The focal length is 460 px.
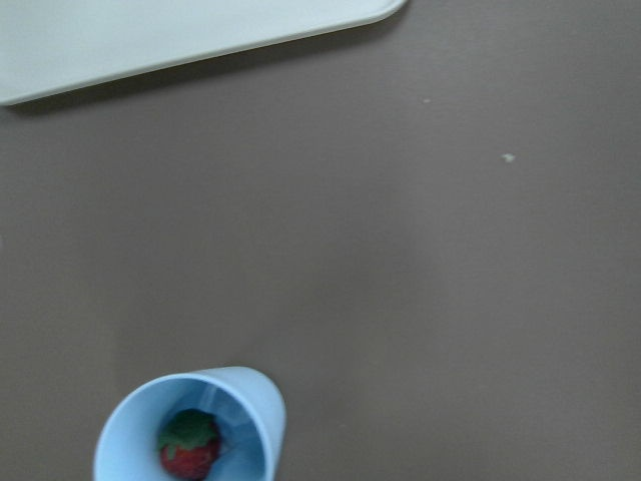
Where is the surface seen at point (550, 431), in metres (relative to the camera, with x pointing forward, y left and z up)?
(0.253, -0.125, -0.106)

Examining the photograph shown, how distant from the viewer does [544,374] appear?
257 mm

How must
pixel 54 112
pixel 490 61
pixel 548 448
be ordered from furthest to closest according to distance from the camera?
pixel 54 112
pixel 490 61
pixel 548 448

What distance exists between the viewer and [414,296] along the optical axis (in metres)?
0.269

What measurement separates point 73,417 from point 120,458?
105mm

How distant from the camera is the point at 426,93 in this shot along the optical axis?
281mm

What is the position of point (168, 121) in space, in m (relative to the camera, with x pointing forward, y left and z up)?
(0.299, 0.099, 0.076)

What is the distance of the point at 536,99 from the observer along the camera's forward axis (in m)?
0.273

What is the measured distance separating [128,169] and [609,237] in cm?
29.2

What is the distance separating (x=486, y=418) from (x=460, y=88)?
192 millimetres

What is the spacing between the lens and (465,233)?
27.0 cm

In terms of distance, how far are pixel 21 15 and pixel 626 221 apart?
1.349 ft

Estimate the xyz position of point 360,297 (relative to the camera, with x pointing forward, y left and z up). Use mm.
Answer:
(273, -23, -34)

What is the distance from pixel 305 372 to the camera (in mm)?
272

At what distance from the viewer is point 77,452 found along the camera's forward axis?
283mm

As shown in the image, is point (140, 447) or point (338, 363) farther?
point (338, 363)

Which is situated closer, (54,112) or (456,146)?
(456,146)

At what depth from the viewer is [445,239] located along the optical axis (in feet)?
0.888

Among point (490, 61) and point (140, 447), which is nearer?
point (140, 447)

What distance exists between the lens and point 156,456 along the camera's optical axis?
229mm

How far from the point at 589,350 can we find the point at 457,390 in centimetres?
7.6

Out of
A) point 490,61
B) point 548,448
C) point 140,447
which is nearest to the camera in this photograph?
point 140,447

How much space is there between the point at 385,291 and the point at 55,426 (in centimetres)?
22.0
